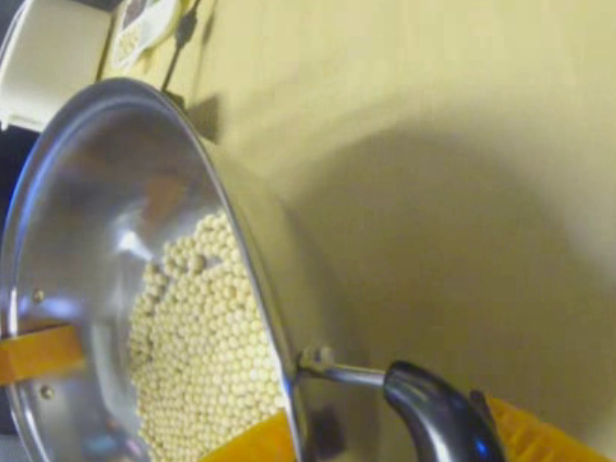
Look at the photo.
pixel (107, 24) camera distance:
43 centimeters
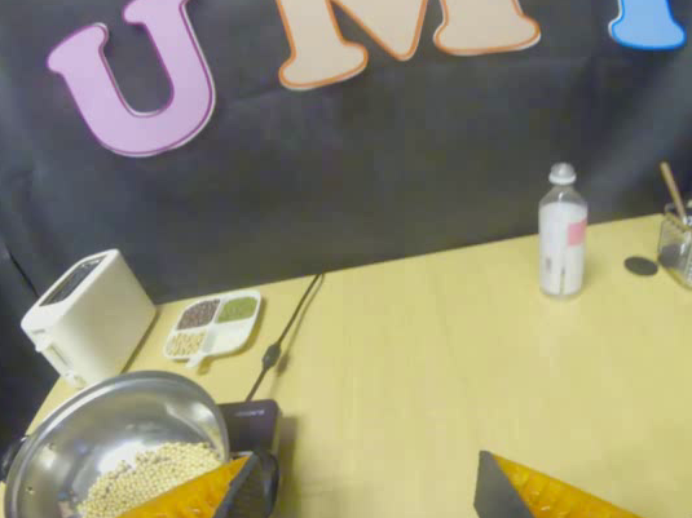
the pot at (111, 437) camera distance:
37 centimeters
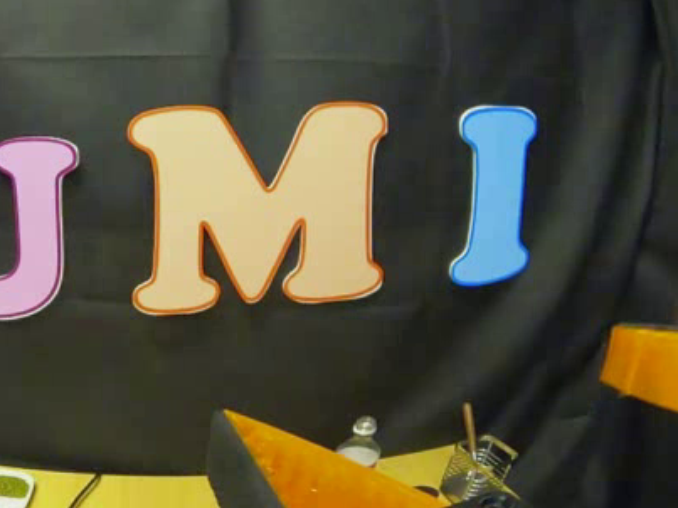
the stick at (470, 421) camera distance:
74 centimeters
